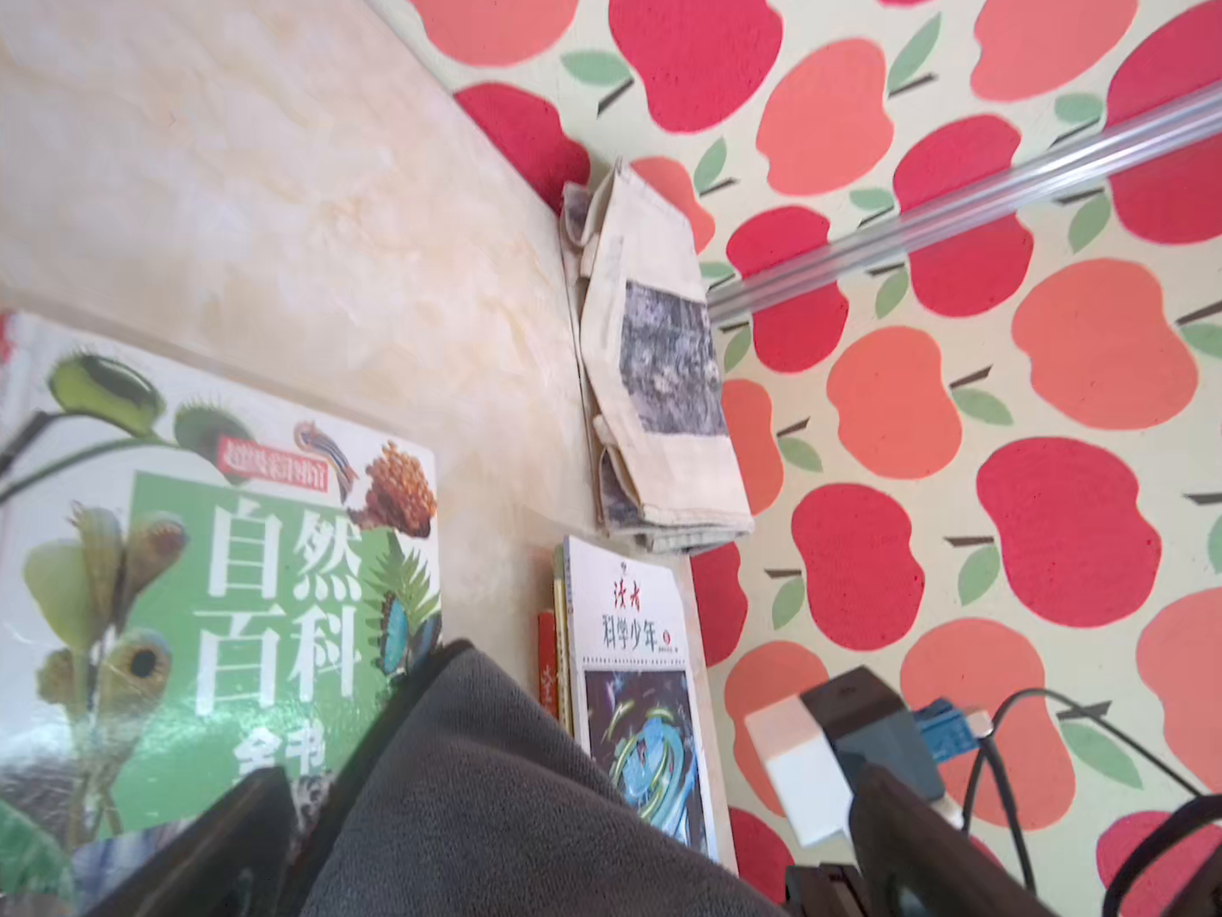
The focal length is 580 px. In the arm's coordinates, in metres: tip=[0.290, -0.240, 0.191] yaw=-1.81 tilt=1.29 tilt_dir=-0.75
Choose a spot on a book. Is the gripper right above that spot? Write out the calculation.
Book: pixel (176, 621)
Where the gripper would land: (111, 802)
Gap right in the picture ≈ 0.001 m
Gap up in the picture ≈ 0.049 m
Picture right, in the arm's axes = (cos(yaw), sin(yaw)) = (cos(-1.81), sin(-1.81)) = (-0.237, -0.972)
Picture up, in the arm's axes = (-sin(yaw), cos(yaw)) = (0.972, -0.237)
Move = gap right * picture right + gap up * picture up = 0.001 * (-0.237, -0.972) + 0.049 * (0.972, -0.237) = (0.047, -0.013) m
Goal = tip + move = (0.290, -0.240) + (0.047, -0.013) = (0.337, -0.253) m
Distance to move = sqrt(0.047^2 + (-0.013)^2) = 0.049 m
Lined up (within 0.02 m)? 0.049 >= 0.02, so no
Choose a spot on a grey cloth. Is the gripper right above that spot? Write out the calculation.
Grey cloth: pixel (498, 876)
Where the gripper would land: (111, 802)
Gap right in the picture ≈ 0.111 m
Gap up in the picture ≈ -0.020 m
Picture right, in the arm's axes = (cos(yaw), sin(yaw)) = (cos(-1.81), sin(-1.81)) = (-0.237, -0.972)
Picture up, in the arm's axes = (-sin(yaw), cos(yaw)) = (0.972, -0.237)
Move = gap right * picture right + gap up * picture up = 0.111 * (-0.237, -0.972) + (-0.020) * (0.972, -0.237) = (-0.046, -0.103) m
Goal = tip + move = (0.290, -0.240) + (-0.046, -0.103) = (0.244, -0.343) m
Distance to move = sqrt((-0.046)^2 + (-0.103)^2) = 0.113 m
Lined up (within 0.02 m)? 0.113 >= 0.02, so no
